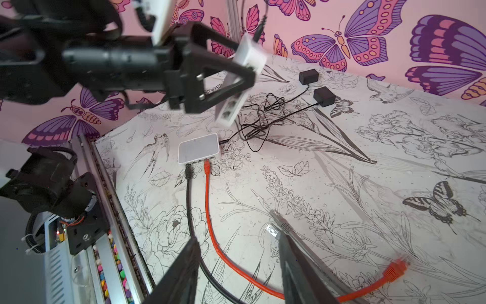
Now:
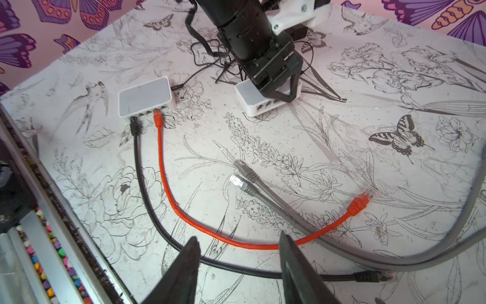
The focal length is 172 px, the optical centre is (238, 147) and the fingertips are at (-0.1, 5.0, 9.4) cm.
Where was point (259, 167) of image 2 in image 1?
[293, 219]
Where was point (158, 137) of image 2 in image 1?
[206, 182]
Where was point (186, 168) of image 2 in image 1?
[227, 212]
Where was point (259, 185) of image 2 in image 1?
[292, 236]
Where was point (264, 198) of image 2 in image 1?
[297, 250]
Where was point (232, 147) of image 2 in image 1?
[268, 197]
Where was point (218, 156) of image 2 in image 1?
[255, 204]
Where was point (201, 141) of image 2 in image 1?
[240, 189]
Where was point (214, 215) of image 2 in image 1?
[250, 260]
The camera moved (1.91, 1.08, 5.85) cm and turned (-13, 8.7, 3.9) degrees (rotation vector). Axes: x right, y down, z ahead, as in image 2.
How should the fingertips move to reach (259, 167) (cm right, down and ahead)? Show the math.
Same point in image 1: (293, 219)
Lens distortion: small
Corrected for the turn = (293, 219) rotated by (13, -8.7, -3.9) degrees = (266, 172)
Parallax in x = 266 - 259 = 7 px, too small to triangulate
Depth by eye ≈ 27.7 cm
Right of the camera ≈ 3.4 cm
Down from the camera ≈ 3.0 cm
Offset = (right, down, depth) - fingertips = (3.4, 3.0, 27.7) - (-0.1, 5.0, 9.4) = (3.5, -2.0, 18.3) cm
Between the fingers? no
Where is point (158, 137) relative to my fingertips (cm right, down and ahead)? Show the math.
Same point in image 1: (206, 182)
Lens distortion: small
Corrected for the turn = (206, 182) rotated by (13, -8.7, -3.9) degrees = (180, 146)
Parallax in x = 180 - 158 = 22 px
Pixels from centre = 180 - 238 = -58 px
Depth = (focal length * move right - pixels from centre * move ahead) / parallax = (172 * 1.91 - (-58) * 5.85) / 22 = (328.52 - (-339.3)) / 22 = 667.82 / 22 = 30.4 cm
Right of the camera = (x - centre x) * depth / focal length = (158 - 238) * 30.4 / 172 = -14.1 cm
Down from the camera = (y - centre y) * depth / focal length = (137 - 147) * 30.4 / 172 = -1.8 cm
Offset = (right, down, depth) - fingertips = (-14.1, -1.8, 30.4) - (-0.1, 5.0, 9.4) = (-14.0, -6.8, 21.0) cm
Between the fingers? no
